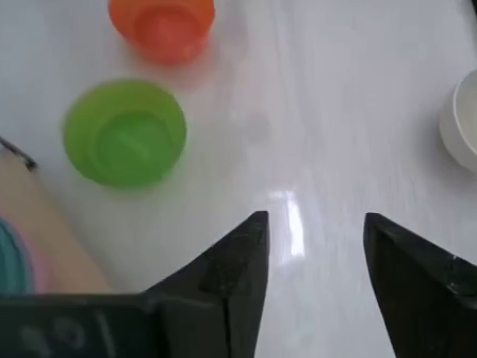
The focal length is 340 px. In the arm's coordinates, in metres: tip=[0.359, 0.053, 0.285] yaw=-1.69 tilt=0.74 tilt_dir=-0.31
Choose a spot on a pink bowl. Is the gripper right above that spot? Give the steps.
Pink bowl: pixel (30, 271)
Going straight down, the gripper lands at: (250, 276)
Offset right in the image ≈ -0.156 m
Offset up in the image ≈ -0.006 m
Image right, in the arm's axes = (cos(yaw), sin(yaw)) = (cos(-1.69), sin(-1.69)) = (-0.119, -0.993)
Image up, in the arm's axes = (-sin(yaw), cos(yaw)) = (0.993, -0.119)
Move = offset right * image right + offset up * image up = -0.156 * (-0.119, -0.993) + (-0.006) * (0.993, -0.119) = (0.013, 0.156) m
New position = tip + move = (0.359, 0.053) + (0.013, 0.156) = (0.372, 0.209) m
Length of the move = sqrt(0.013^2 + 0.156^2) = 0.157 m
Lined up (within 0.02 m)? 0.157 >= 0.02, so no
